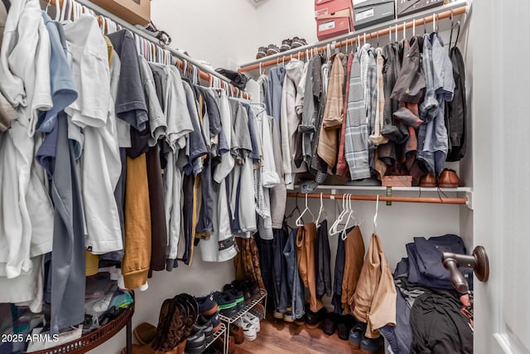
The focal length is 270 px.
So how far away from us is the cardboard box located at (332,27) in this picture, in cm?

Maybe 202.7 cm.

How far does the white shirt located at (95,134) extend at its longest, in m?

I'd guess 0.859 m.

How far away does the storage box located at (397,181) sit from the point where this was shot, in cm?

The storage box located at (397,181) sits about 179.0 cm away.

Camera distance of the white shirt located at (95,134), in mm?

Around 1007 mm.

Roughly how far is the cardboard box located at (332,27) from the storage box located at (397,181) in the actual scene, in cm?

approx 120.7 cm

